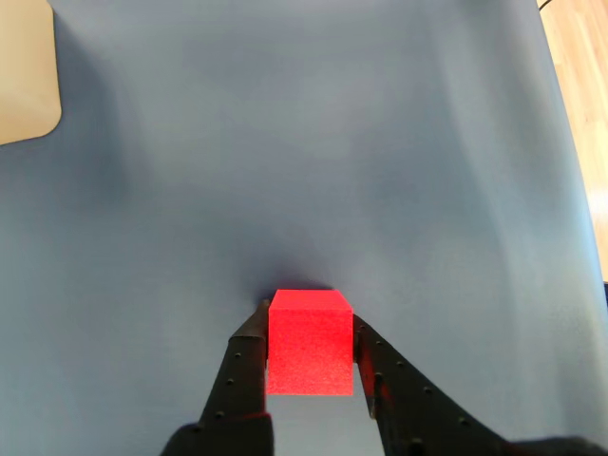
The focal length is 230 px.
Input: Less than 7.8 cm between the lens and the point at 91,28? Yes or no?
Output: no
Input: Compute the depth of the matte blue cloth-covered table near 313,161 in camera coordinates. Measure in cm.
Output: Roughly 13.6 cm.
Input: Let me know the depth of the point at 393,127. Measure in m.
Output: Looks like 0.142 m.
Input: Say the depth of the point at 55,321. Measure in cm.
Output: Estimated at 12.4 cm.
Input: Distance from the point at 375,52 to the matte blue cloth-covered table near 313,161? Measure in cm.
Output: Best guess: 7.6 cm.
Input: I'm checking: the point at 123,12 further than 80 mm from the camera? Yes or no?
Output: yes
